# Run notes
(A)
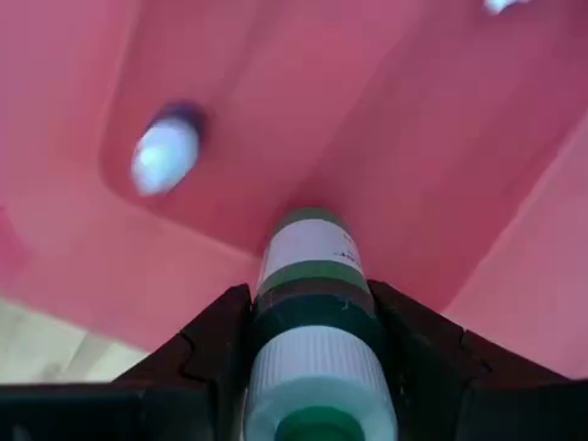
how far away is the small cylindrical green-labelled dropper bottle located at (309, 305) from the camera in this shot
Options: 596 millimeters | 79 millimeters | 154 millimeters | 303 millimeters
79 millimeters
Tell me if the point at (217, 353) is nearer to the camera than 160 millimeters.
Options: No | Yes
Yes
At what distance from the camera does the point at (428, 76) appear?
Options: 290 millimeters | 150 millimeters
150 millimeters
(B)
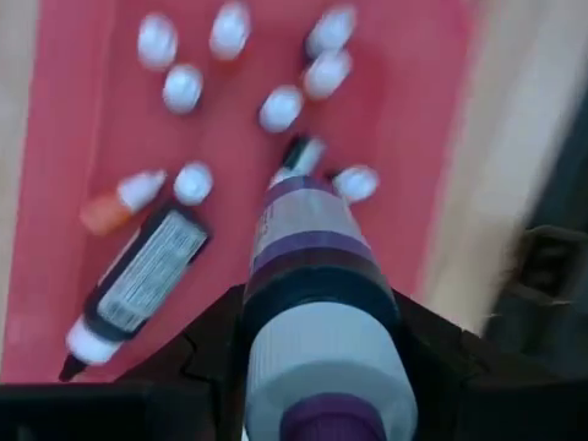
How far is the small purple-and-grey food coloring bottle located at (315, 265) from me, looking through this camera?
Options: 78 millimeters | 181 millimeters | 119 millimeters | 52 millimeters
78 millimeters
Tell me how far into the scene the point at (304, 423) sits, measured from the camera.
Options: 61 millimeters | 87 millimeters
61 millimeters
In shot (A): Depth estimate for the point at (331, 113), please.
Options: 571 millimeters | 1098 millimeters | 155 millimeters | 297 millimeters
155 millimeters
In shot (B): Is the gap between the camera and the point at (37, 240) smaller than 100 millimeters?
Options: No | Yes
No
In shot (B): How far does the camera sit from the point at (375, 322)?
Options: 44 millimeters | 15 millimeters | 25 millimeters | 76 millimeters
76 millimeters
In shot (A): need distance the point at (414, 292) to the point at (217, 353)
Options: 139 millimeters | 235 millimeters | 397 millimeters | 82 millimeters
139 millimeters
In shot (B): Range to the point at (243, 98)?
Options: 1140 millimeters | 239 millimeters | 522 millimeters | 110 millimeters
239 millimeters
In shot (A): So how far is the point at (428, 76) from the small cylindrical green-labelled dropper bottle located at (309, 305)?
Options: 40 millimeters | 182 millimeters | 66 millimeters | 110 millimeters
110 millimeters
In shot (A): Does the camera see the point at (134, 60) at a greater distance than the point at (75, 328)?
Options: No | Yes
No
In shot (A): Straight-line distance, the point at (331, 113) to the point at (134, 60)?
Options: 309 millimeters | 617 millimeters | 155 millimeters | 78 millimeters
78 millimeters
